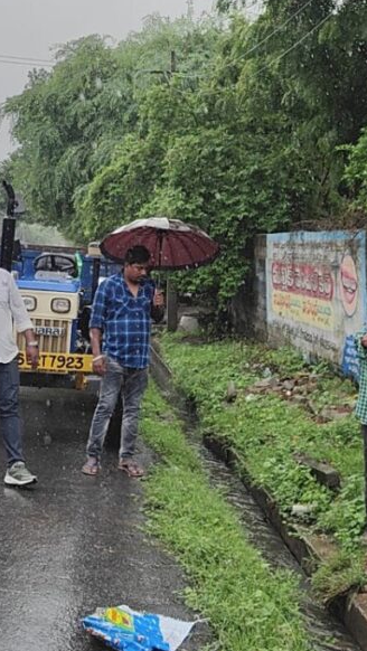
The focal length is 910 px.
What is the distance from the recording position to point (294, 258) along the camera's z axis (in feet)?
45.1

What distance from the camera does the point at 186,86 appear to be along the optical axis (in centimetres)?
2155

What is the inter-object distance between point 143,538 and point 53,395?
256 inches

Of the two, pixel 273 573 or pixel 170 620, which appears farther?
pixel 273 573

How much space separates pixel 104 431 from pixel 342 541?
2352 mm

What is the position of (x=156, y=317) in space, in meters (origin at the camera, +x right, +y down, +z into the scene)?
(-0.24, -0.08, 7.95)

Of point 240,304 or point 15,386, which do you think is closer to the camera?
point 15,386

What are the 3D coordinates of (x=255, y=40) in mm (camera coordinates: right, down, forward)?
(1095, -4322, 13590)

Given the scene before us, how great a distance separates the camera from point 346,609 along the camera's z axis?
5792mm

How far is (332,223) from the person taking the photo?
13.0m

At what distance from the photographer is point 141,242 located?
924cm

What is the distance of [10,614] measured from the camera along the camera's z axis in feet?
15.8

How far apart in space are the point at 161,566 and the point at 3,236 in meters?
6.43

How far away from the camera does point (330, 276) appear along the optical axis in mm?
11866

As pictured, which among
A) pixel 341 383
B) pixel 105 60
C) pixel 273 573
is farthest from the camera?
pixel 105 60

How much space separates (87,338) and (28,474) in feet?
12.0

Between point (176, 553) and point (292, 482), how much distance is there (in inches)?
84.5

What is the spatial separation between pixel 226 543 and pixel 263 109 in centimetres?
1068

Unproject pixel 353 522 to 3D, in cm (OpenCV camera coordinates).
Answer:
(123, 143, 661)

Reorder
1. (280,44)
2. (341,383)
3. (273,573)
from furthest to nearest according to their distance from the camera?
(280,44) > (341,383) > (273,573)

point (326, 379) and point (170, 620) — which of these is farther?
point (326, 379)

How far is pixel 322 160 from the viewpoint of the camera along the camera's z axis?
52.0 ft

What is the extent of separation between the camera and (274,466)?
856 cm
